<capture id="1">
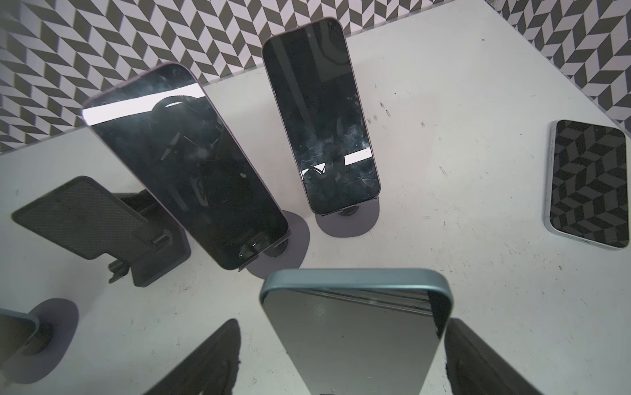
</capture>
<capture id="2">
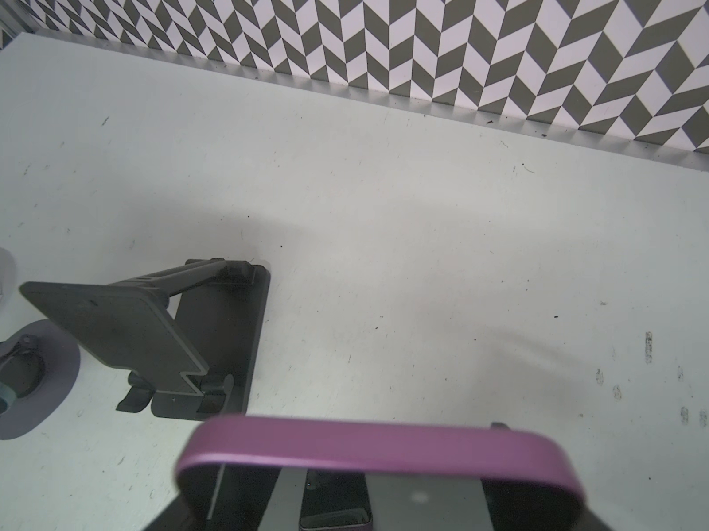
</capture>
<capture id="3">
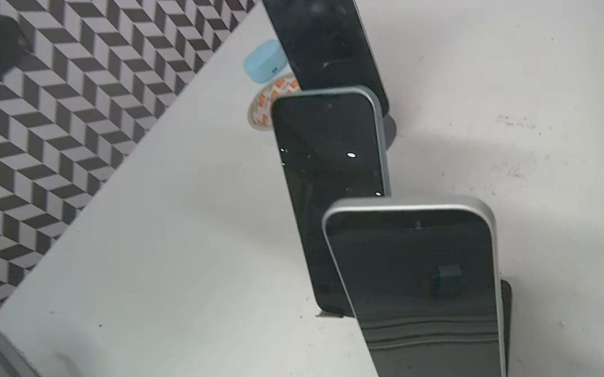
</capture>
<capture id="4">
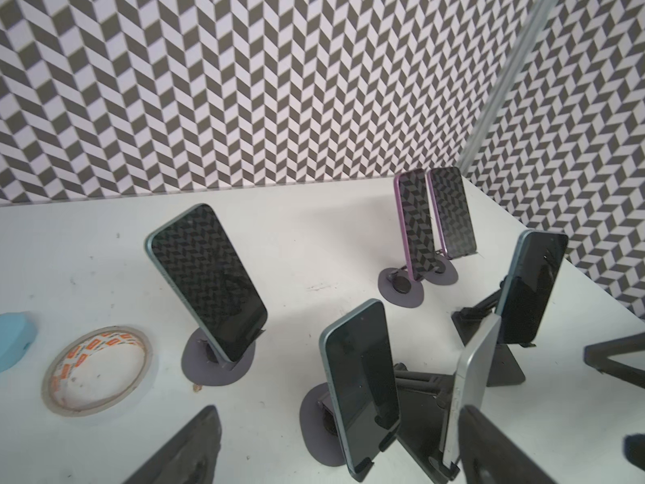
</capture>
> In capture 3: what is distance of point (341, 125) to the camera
About 22 centimeters.
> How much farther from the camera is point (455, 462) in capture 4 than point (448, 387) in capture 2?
5 centimeters.
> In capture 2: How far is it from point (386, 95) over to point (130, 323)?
About 31 centimeters.
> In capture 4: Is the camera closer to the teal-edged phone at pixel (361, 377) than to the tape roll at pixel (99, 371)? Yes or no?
Yes.
